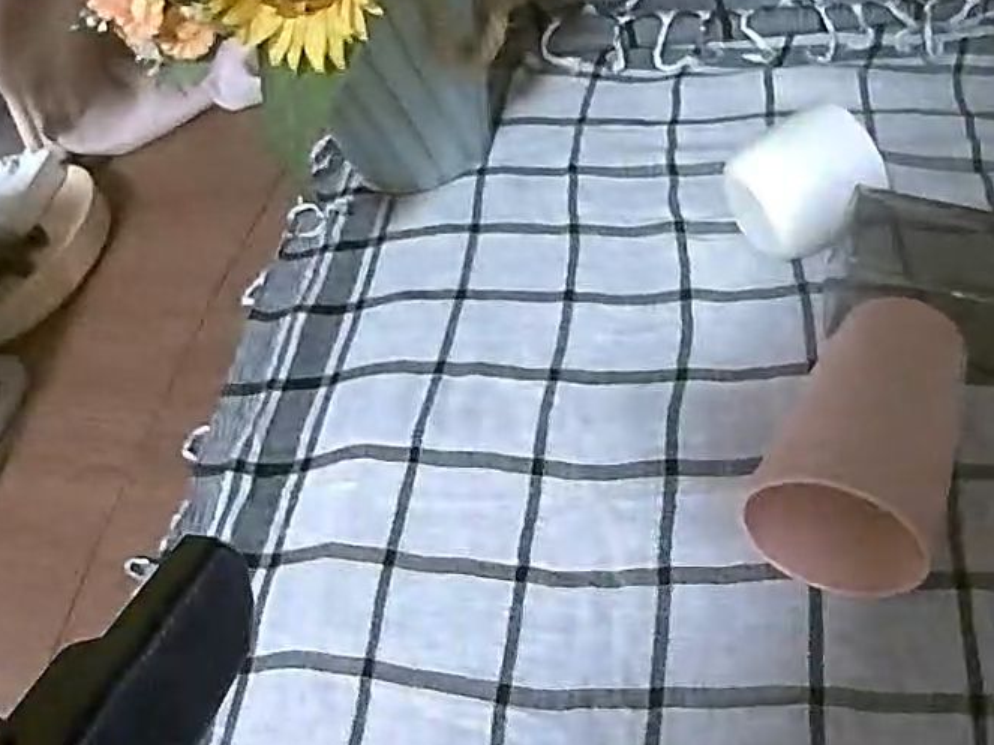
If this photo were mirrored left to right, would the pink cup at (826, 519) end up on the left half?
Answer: yes
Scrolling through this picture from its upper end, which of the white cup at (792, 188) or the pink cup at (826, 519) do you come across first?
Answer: the white cup
